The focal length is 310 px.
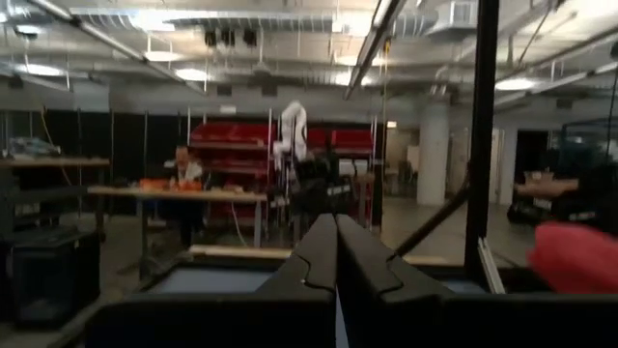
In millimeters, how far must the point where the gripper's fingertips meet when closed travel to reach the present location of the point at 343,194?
509

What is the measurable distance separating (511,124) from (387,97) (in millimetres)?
2074

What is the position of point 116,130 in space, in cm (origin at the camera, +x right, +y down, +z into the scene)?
(-291.6, -68.6, 465.2)

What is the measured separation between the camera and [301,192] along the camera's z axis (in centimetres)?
57.5

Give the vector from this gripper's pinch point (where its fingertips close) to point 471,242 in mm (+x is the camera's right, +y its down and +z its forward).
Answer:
(374, 137, 633)

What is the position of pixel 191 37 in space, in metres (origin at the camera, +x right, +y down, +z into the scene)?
(-1.587, -1.857, 4.136)

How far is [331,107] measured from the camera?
17.121 ft

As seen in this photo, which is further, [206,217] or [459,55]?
[459,55]

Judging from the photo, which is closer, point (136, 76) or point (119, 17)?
point (119, 17)

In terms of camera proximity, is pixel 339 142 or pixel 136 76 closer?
pixel 339 142

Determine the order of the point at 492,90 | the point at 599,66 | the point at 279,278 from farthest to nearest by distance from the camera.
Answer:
the point at 599,66 → the point at 492,90 → the point at 279,278

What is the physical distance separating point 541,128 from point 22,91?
807.8 centimetres

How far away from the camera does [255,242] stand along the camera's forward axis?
324.3cm

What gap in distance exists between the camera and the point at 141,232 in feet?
10.681

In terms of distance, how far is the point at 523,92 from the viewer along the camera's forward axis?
5.114 meters

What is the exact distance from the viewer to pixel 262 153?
406.2 cm

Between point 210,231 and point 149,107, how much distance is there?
235.7 cm

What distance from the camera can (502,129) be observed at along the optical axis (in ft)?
16.917

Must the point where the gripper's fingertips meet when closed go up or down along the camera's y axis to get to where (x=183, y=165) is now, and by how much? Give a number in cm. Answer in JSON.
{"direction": "up", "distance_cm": 14.2}

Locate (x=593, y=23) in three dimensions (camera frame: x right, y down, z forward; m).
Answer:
(3.192, -1.728, 3.507)

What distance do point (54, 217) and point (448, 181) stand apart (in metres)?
5.493

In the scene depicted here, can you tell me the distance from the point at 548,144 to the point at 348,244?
20.624 ft

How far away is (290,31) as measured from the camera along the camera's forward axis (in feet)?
12.169

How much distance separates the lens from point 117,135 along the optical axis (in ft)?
15.230

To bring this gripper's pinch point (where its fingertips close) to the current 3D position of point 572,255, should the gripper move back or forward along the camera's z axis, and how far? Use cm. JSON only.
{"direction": "forward", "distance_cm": 3.0}

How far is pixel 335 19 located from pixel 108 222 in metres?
4.201

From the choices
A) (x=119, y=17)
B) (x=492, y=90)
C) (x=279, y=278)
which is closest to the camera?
(x=279, y=278)
